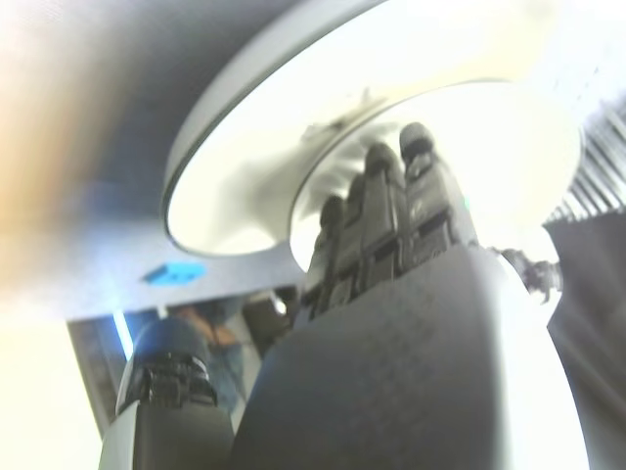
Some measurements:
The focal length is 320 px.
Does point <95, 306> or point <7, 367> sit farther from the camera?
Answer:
point <7, 367>
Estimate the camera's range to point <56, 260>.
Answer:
178 mm
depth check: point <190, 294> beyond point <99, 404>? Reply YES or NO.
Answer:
NO
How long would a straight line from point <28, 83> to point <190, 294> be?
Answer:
298 mm
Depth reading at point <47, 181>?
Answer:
123 mm
